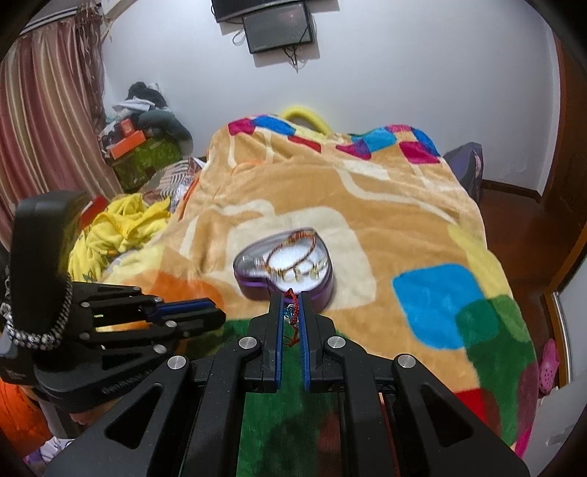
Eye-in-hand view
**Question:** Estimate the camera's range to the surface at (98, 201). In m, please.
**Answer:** The depth is 1.004 m.

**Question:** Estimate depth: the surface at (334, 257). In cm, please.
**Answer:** About 25.5 cm from the camera.

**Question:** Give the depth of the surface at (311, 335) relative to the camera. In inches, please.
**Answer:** The surface at (311, 335) sits about 3.2 in away.

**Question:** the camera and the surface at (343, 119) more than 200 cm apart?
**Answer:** no

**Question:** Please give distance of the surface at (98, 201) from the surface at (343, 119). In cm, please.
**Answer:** They're about 160.8 cm apart.

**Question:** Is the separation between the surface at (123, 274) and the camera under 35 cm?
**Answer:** yes

